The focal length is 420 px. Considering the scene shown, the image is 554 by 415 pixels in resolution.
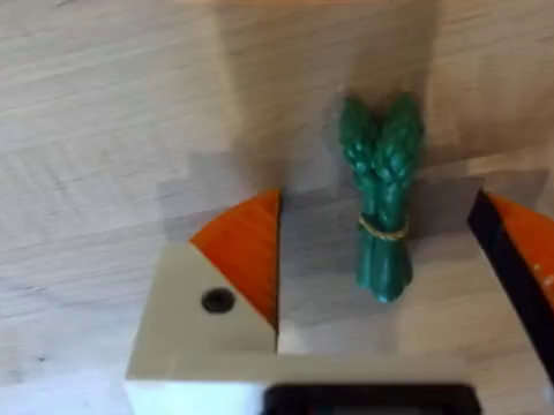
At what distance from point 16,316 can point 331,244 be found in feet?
0.512

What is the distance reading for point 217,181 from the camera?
183 mm

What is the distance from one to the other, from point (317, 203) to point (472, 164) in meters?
0.070

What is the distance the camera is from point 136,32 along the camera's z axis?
0.152 meters

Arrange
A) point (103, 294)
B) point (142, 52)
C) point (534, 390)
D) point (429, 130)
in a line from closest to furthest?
point (142, 52), point (429, 130), point (103, 294), point (534, 390)

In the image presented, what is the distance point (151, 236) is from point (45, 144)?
57 mm

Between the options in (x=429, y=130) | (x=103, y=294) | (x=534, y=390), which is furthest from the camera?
(x=534, y=390)

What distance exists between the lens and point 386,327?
0.230m

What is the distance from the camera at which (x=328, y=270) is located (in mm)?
207

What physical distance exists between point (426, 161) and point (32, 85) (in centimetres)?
16.1

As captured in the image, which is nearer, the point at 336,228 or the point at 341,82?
the point at 341,82

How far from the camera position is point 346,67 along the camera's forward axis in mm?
160

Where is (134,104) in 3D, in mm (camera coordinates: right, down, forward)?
(-56, -40, 164)

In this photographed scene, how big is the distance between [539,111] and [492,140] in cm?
2.1

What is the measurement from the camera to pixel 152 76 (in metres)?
0.160

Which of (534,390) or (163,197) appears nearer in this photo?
(163,197)

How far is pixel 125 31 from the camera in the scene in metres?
0.152

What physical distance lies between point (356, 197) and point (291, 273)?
4.9 cm

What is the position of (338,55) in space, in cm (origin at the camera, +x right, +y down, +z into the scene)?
(2.4, -5.8, 16.1)

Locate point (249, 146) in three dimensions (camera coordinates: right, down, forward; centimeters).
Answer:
(-1.1, -2.5, 17.3)

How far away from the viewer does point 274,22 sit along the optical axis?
0.507 ft

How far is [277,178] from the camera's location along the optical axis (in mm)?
180

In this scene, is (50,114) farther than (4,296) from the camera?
No
